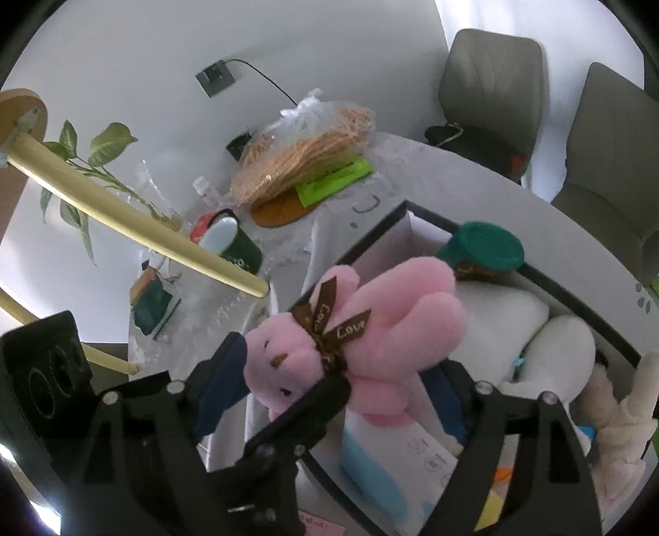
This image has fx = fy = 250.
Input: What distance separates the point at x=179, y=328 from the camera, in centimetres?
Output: Depth: 41.1 centimetres.
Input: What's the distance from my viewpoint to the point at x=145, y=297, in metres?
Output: Roughly 0.420 metres from the viewpoint.
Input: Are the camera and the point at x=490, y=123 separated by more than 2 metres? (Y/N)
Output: N
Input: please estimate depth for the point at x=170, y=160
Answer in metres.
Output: Depth: 0.542 metres.
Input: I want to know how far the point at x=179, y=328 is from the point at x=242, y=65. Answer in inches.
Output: It comes to 26.0 inches.
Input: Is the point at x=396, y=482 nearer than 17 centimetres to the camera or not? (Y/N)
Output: Y
